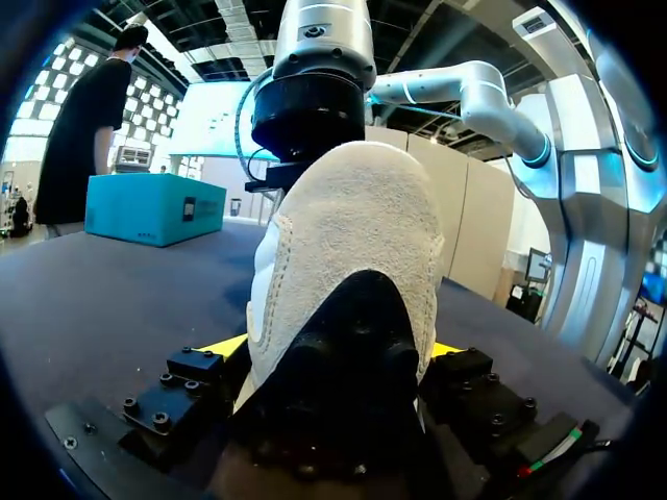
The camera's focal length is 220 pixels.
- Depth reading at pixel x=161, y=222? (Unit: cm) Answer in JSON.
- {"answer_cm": 31.6}
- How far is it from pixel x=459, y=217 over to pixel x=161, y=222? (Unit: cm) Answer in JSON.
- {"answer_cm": 256.5}
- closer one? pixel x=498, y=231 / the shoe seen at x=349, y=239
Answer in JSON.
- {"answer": "shoe seen at x=349, y=239"}
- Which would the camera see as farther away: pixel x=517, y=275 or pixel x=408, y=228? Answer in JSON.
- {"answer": "pixel x=517, y=275"}
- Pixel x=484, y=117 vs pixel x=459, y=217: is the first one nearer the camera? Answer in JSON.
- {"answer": true}
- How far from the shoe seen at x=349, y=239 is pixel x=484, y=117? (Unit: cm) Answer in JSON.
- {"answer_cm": 48.5}
